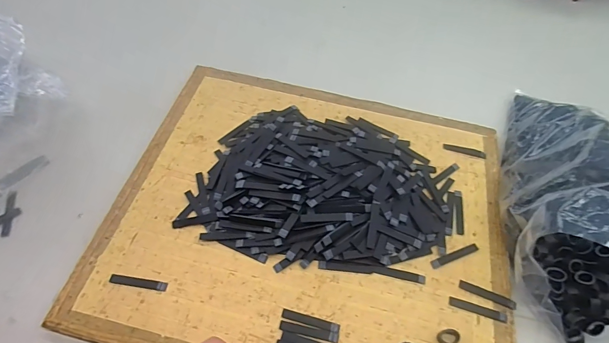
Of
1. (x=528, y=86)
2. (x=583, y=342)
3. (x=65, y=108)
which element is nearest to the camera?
(x=583, y=342)

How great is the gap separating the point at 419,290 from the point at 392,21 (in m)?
0.52

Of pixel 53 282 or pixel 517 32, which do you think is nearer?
pixel 53 282

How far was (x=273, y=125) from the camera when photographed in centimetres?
46.6

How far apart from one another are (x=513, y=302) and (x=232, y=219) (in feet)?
1.05

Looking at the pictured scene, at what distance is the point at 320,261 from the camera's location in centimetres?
38.8

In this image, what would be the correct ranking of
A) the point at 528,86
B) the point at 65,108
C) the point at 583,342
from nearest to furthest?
the point at 583,342 < the point at 65,108 < the point at 528,86

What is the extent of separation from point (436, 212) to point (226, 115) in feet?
1.01

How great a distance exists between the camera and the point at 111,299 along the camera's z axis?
35.9cm

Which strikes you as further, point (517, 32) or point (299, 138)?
point (517, 32)

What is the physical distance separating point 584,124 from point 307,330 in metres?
0.41

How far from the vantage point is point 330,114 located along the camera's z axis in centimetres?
50.3

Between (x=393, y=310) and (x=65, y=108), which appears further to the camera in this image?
(x=65, y=108)

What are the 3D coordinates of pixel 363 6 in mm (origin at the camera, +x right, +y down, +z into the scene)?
(115, -323, 681)

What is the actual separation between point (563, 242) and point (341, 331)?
0.26 meters

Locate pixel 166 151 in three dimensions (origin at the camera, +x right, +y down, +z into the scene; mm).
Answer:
(-182, -26, 458)

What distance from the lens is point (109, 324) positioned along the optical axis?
348mm

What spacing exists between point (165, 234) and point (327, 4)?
0.52 meters

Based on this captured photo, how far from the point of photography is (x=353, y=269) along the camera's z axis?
38.9 centimetres

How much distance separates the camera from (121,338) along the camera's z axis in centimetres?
33.9

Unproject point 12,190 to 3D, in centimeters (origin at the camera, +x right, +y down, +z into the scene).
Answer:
(-36.5, 2.3, 43.4)

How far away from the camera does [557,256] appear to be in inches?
14.94

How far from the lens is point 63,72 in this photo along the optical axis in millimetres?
594
